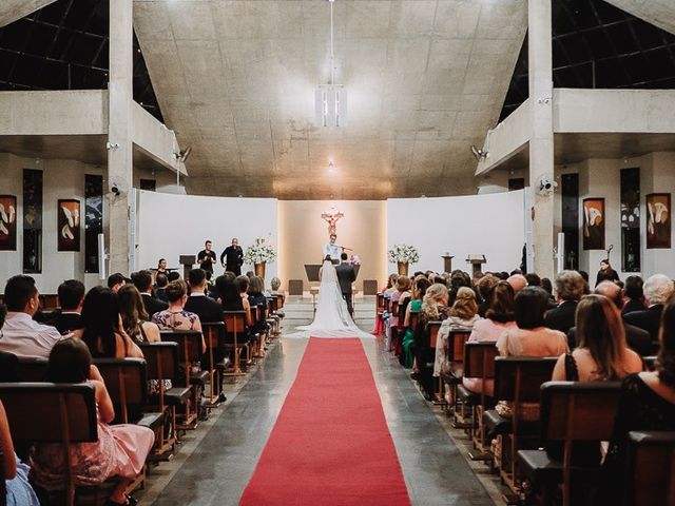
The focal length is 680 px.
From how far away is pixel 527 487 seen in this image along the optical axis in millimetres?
3734

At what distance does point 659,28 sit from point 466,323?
456 inches

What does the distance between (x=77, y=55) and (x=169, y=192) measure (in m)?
5.12

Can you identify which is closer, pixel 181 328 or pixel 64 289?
pixel 64 289

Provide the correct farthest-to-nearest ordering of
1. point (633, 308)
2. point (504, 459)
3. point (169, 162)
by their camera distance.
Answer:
point (169, 162)
point (633, 308)
point (504, 459)

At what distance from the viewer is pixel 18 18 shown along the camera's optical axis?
12953mm

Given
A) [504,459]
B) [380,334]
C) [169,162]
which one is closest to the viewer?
[504,459]

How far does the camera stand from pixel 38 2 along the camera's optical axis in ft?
41.5

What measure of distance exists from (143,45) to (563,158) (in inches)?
418

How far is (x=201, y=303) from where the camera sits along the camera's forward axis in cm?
643

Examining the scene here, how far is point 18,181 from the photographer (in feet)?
54.6

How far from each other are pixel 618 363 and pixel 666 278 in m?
2.52

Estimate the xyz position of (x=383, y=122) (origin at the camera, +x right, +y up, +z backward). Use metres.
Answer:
(1.19, 3.39, -17.70)

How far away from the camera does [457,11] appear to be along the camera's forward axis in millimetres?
14852

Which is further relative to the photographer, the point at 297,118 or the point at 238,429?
the point at 297,118

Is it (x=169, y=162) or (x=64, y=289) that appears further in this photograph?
(x=169, y=162)

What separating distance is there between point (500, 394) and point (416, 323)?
12.8 ft

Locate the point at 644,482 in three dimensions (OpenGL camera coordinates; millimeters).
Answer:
(951, -710, -2105)

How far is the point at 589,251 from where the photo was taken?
17312 millimetres

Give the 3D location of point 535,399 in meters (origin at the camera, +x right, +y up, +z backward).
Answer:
(1.11, -0.82, -3.82)

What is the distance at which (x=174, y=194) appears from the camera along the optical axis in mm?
18250

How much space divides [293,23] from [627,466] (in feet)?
47.3

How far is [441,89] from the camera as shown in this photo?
16.7 metres
